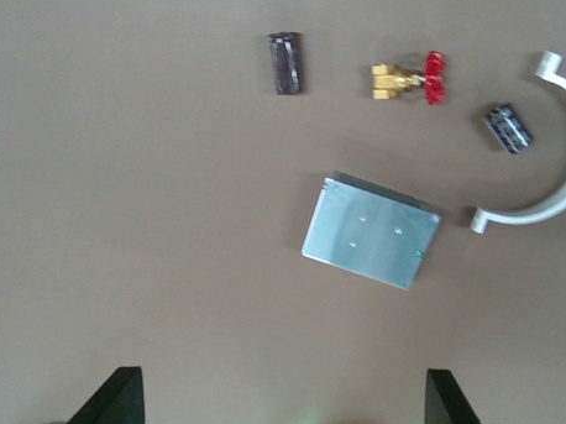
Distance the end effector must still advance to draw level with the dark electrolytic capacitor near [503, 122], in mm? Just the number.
334
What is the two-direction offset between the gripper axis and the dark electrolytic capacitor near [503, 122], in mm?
202 right, then 126 up
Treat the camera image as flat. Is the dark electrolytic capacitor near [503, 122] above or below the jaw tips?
Above.
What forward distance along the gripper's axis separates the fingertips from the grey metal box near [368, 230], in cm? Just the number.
37.2
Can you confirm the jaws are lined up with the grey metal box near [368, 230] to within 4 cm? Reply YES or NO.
NO.
